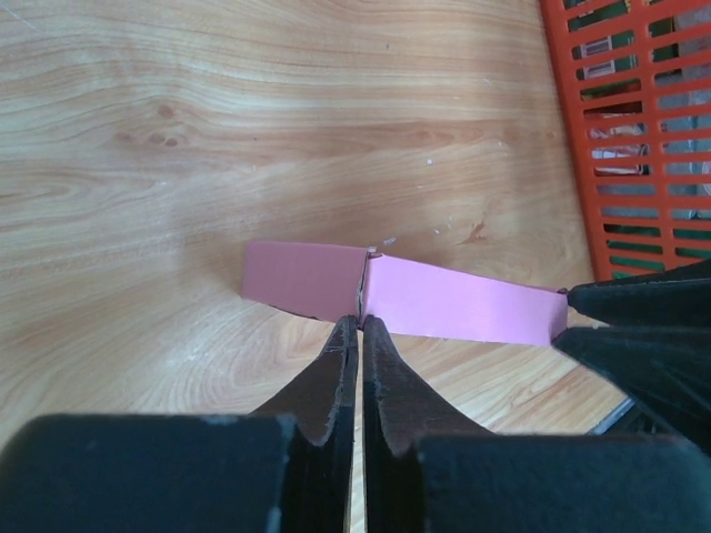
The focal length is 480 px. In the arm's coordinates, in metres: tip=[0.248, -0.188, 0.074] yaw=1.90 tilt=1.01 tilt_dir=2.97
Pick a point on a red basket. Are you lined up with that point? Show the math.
Red basket: at (689, 74)
Where the gripper would land if lowered straight down: (306, 315)
Gap right in the picture: about 0.238 m
Gap up in the picture: about 0.129 m
Picture right, in the arm's axes = (cos(yaw), sin(yaw)) = (cos(1.90), sin(1.90)) = (-0.323, 0.946)
Picture up, in the arm's axes = (-sin(yaw), cos(yaw)) = (-0.946, -0.323)
Move = gap right * picture right + gap up * picture up = 0.238 * (-0.323, 0.946) + 0.129 * (-0.946, -0.323) = (-0.199, 0.183) m
New position = tip + move = (0.248, -0.188) + (-0.199, 0.183) = (0.049, -0.005) m
Length of the move = sqrt((-0.199)^2 + 0.183^2) = 0.270 m
Lined up (within 0.02 m)? 0.270 >= 0.02, so no
